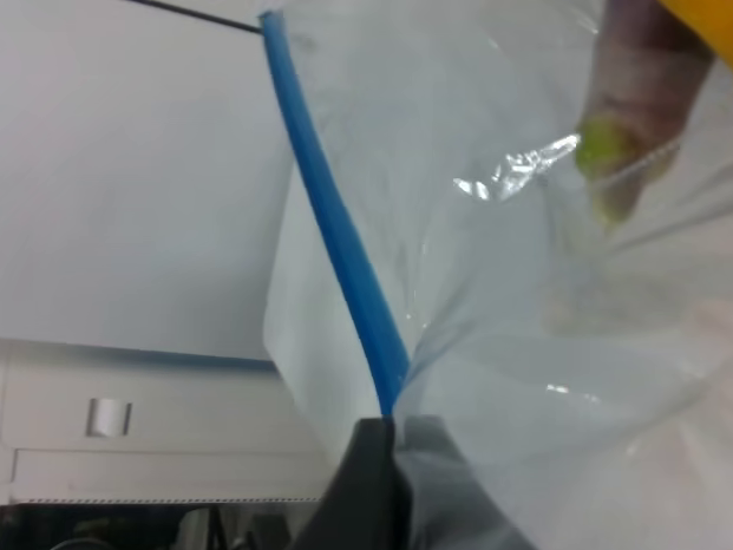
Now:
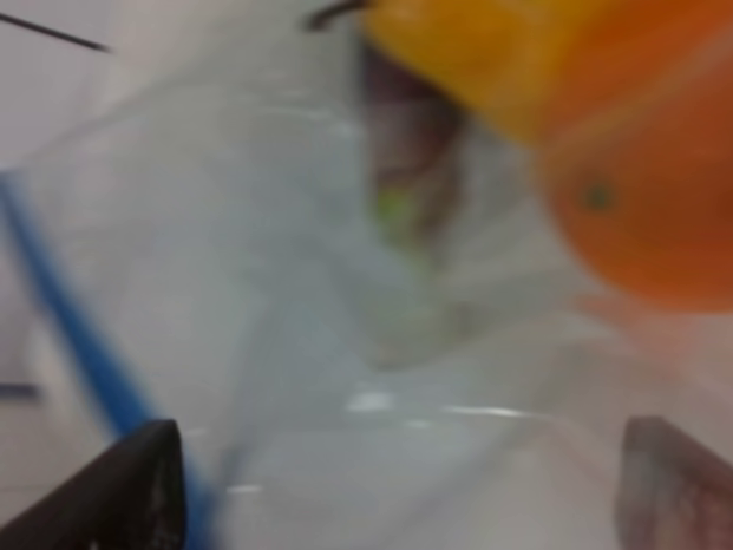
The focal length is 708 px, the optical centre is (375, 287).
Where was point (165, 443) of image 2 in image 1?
on the gripper
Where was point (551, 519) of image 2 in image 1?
out of view
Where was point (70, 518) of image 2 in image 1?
on the gripper
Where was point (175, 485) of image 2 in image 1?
on the gripper
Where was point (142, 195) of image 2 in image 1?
[367, 184]
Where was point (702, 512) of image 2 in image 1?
on the gripper
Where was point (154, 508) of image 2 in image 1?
on the gripper
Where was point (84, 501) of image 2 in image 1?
on the gripper
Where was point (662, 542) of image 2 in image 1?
on the gripper
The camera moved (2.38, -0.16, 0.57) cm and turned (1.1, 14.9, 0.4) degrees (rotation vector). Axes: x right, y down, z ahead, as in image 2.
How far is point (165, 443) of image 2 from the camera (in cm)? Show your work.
In image 1: it moves with the camera, so can't triangulate
Depth: about 11.1 cm
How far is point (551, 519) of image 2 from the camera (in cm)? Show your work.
In image 1: out of view, so can't triangulate
Depth: about 20.8 cm
